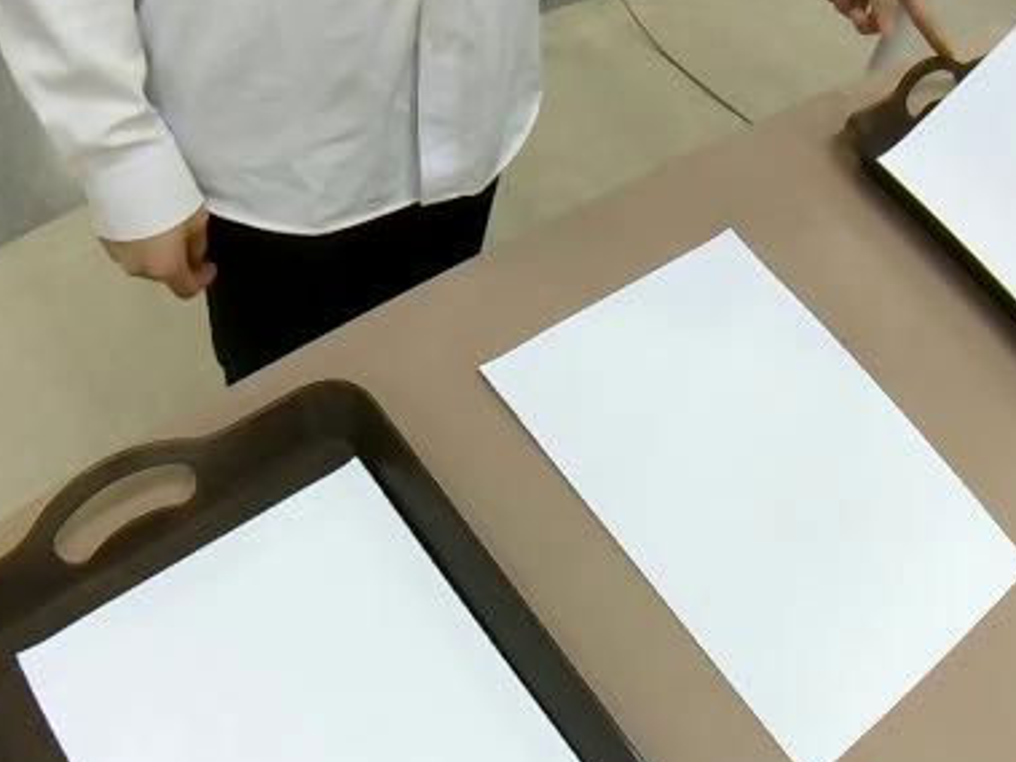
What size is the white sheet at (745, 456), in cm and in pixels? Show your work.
Real size ≈ 29.1 cm
Endpoints: (617, 295), (920, 675)
Size in pixels = sqrt((920 - 617)^2 + (675 - 295)^2) = 486 px
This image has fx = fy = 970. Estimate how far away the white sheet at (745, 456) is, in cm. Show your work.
Depth = focal length * real size / size in pixels = 970 * 29.1 / 486 = 58.1 cm
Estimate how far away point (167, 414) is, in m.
1.475
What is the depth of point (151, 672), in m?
0.464
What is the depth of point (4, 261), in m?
1.570
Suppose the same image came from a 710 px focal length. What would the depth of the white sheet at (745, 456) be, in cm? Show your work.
Depth = focal length * real size / size in pixels = 710 * 29.1 / 486 = 42.5 cm
